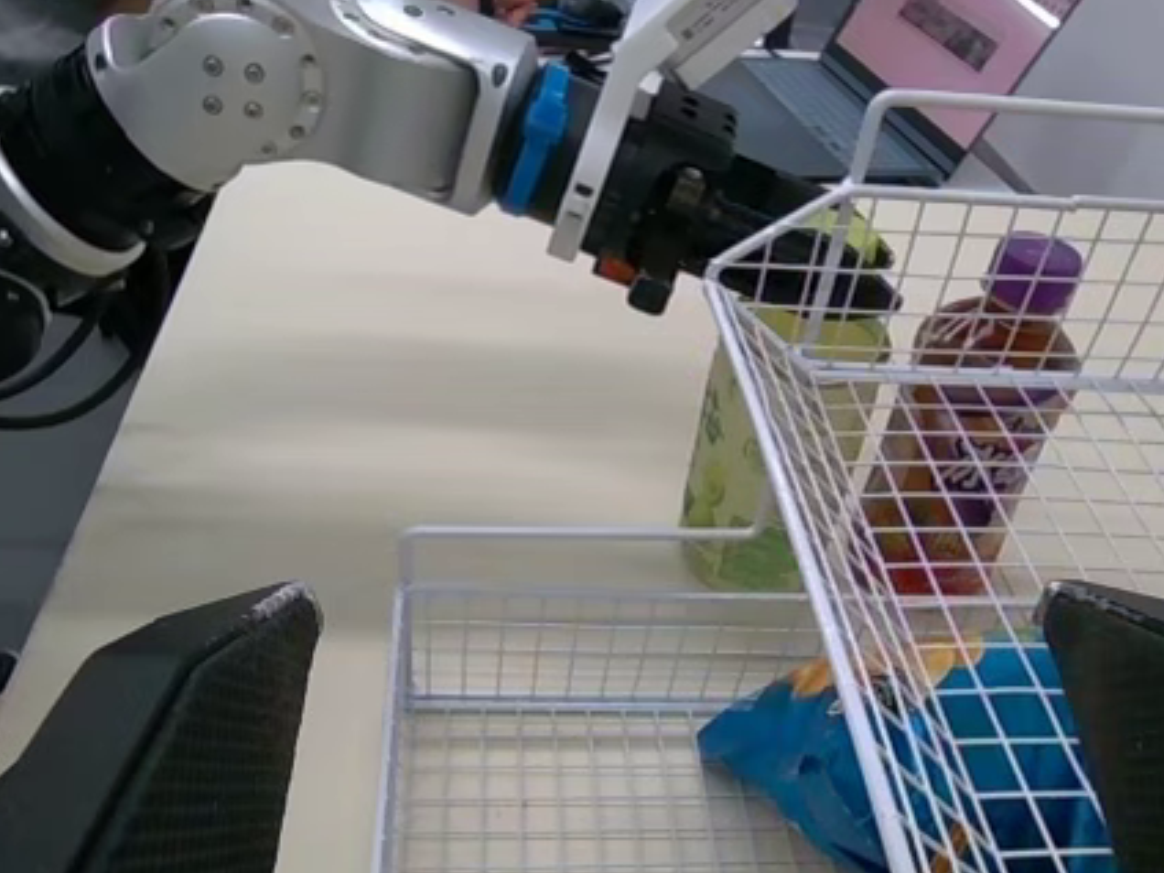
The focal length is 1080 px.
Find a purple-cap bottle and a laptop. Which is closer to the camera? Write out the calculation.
Purple-cap bottle: at (1050, 256), depth ≈ 34.4 cm
Laptop: at (959, 9), depth ≈ 104.8 cm
Compare the depths: 34.4 < 104.8
Closer: purple-cap bottle
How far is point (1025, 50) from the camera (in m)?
0.97
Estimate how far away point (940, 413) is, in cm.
35.2
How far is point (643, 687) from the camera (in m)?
0.38
